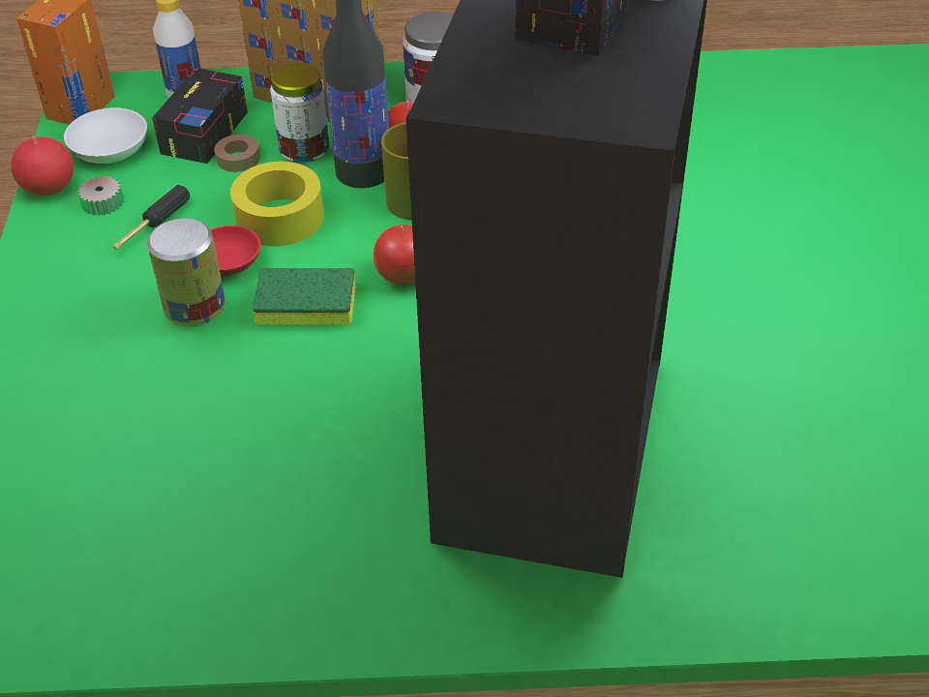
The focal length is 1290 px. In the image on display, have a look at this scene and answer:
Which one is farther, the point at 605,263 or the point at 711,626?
the point at 711,626

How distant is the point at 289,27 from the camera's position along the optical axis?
1.735 meters

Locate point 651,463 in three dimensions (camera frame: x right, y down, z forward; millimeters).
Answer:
(198, 121, 1366)

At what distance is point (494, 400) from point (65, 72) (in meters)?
0.943

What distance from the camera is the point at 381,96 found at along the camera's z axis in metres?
1.629

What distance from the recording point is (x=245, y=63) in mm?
3609

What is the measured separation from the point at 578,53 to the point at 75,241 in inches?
34.46

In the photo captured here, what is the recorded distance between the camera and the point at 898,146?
175.3cm

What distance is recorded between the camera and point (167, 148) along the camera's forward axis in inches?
69.08

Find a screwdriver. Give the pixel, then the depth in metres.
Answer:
[159, 211], 1.645 metres

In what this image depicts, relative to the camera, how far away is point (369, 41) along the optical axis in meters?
1.575

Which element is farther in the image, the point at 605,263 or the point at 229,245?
the point at 229,245

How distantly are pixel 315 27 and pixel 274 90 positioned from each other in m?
0.107

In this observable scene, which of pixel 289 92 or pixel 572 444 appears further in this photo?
pixel 289 92

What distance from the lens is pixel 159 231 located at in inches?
58.22

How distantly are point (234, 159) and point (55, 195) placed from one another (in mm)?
240

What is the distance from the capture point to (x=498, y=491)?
1.213 meters

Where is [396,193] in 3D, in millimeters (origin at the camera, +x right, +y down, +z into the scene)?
(-87, -197, 1636)
